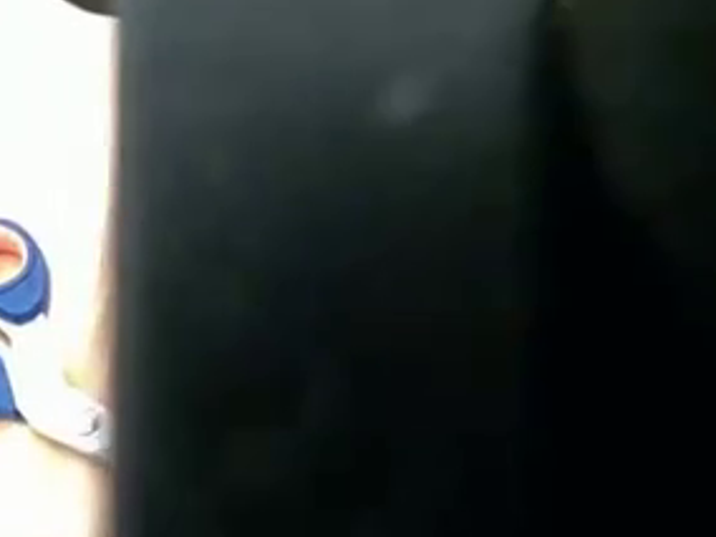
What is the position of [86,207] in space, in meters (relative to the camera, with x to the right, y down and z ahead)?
(-0.111, -0.025, 0.326)

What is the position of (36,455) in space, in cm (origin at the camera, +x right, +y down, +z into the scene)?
(-10.2, 5.9, 25.4)

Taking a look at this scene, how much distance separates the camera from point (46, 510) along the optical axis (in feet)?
0.795

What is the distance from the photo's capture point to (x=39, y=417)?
25.7cm

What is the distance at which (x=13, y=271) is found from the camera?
11.75 inches

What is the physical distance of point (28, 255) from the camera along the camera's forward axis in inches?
11.66

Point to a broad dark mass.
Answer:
[513,238]

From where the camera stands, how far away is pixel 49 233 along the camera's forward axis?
31.6 cm

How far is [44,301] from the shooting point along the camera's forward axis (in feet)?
0.952

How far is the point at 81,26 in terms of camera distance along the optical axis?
0.410m

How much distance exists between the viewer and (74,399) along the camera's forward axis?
0.858ft
